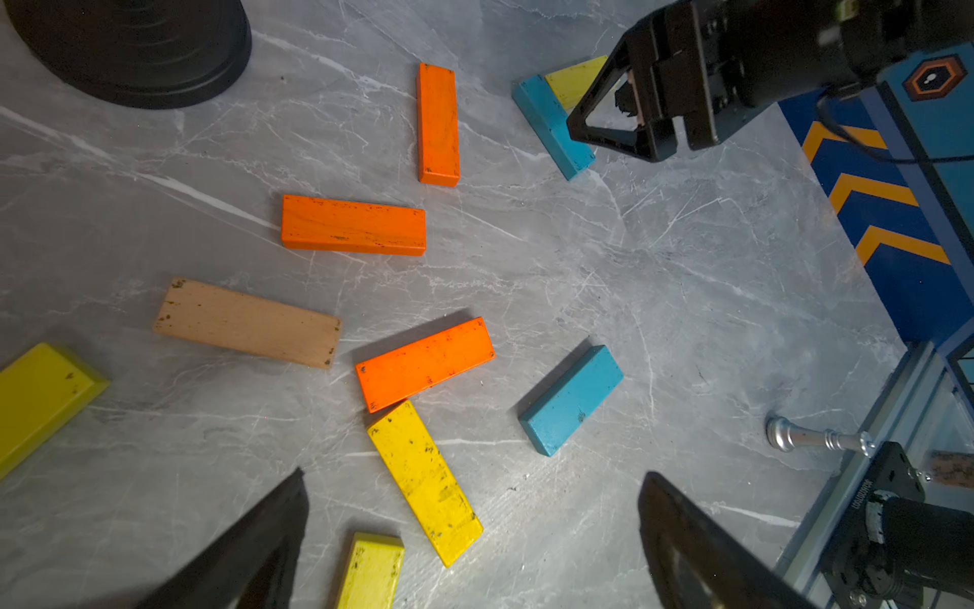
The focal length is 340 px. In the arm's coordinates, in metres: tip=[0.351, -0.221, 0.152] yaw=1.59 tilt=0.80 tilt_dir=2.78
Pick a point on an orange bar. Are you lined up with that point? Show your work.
Orange bar: pixel (417, 366)
Going straight down, the gripper lands at: (405, 440)
Gap right in the image ≈ 0.006 m
Gap up in the image ≈ 0.041 m
Image right, in the arm's axes = (cos(yaw), sin(yaw)) = (cos(1.59), sin(1.59)) = (-0.019, 1.000)
Image up, in the arm's axes = (-sin(yaw), cos(yaw)) = (-1.000, -0.019)
Move = gap right · image right + gap up · image up = 0.006 · (-0.019, 1.000) + 0.041 · (-1.000, -0.019) = (-0.041, 0.005) m
New position = tip + move = (0.351, -0.221) + (-0.041, 0.005) = (0.310, -0.216) m
Length of the move = √((-0.041)² + 0.005²) = 0.041 m
Lined up (within 0.02 m)? 0.041 ≥ 0.02, so no
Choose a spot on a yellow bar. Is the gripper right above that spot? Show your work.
Yellow bar: pixel (407, 449)
Going straight down, the gripper lands at: (405, 440)
Gap right in the image ≈ 0.001 m
Gap up in the image ≈ -0.005 m
Image right, in the arm's axes = (cos(yaw), sin(yaw)) = (cos(1.59), sin(1.59)) = (-0.019, 1.000)
Image up, in the arm's axes = (-sin(yaw), cos(yaw)) = (-1.000, -0.019)
Move = gap right · image right + gap up · image up = 0.001 · (-0.019, 1.000) + (-0.005) · (-1.000, -0.019) = (0.005, 0.001) m
New position = tip + move = (0.351, -0.221) + (0.005, 0.001) = (0.356, -0.220) m
Length of the move = √(0.005² + 0.001²) = 0.005 m
Lined up (within 0.02 m)? 0.005 < 0.02, so yes
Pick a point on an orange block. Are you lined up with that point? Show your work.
Orange block: pixel (329, 225)
Going straight down, the gripper lands at: (405, 440)
Gap right in the image ≈ -0.054 m
Gap up in the image ≈ 0.123 m
Image right, in the arm's axes = (cos(yaw), sin(yaw)) = (cos(1.59), sin(1.59)) = (-0.019, 1.000)
Image up, in the arm's axes = (-sin(yaw), cos(yaw)) = (-1.000, -0.019)
Move = gap right · image right + gap up · image up = -0.054 · (-0.019, 1.000) + 0.123 · (-1.000, -0.019) = (-0.122, -0.056) m
New position = tip + move = (0.351, -0.221) + (-0.122, -0.056) = (0.229, -0.277) m
Length of the move = √((-0.122)² + (-0.056)²) = 0.134 m
Lined up (within 0.02 m)? 0.134 ≥ 0.02, so no
